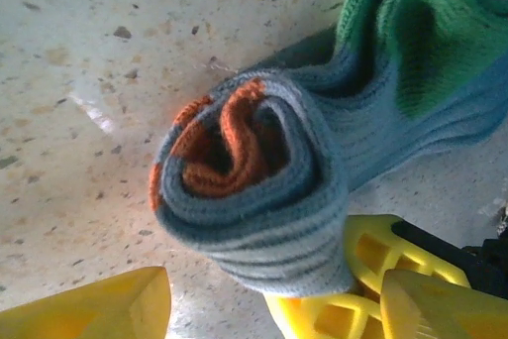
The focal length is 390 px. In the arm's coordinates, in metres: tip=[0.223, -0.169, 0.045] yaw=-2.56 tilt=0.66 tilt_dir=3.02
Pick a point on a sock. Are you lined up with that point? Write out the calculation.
Sock: at (438, 54)
Spot straight below the gripper: (212, 182)
Error right in the image ~ 0.063 m
Error up in the image ~ 0.030 m
Image right, in the arm's axes = (cos(yaw), sin(yaw)) = (cos(-2.56), sin(-2.56)) = (-0.836, -0.549)
Image up, in the arm's axes = (-sin(yaw), cos(yaw)) = (0.549, -0.836)
Move = error right * image right + error up * image up = 0.063 * (-0.836, -0.549) + 0.030 * (0.549, -0.836) = (-0.036, -0.060) m
New position = tip + move = (0.223, -0.169) + (-0.036, -0.060) = (0.187, -0.229) m
Length of the move = sqrt((-0.036)**2 + (-0.060)**2) = 0.070 m
Lined up (within 0.02 m)? 0.070 >= 0.02, so no
